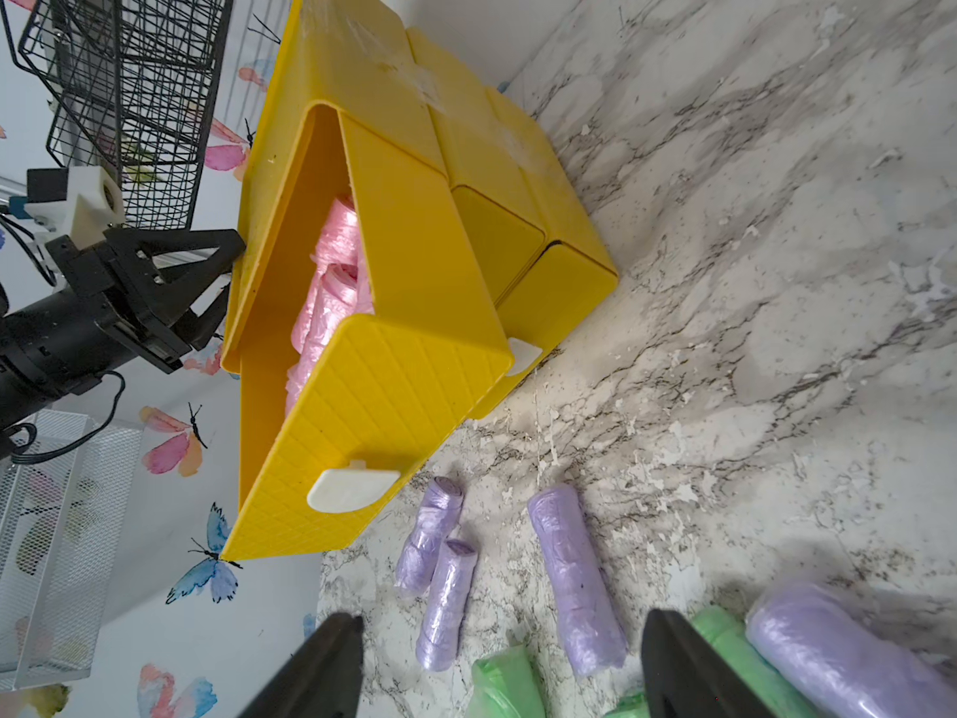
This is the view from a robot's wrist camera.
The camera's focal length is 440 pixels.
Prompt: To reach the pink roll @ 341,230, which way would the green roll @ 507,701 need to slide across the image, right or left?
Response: left

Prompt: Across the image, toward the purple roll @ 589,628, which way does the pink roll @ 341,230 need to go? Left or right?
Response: right

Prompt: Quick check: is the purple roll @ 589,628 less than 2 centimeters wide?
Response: no

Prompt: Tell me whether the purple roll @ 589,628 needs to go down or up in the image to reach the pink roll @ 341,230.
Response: up

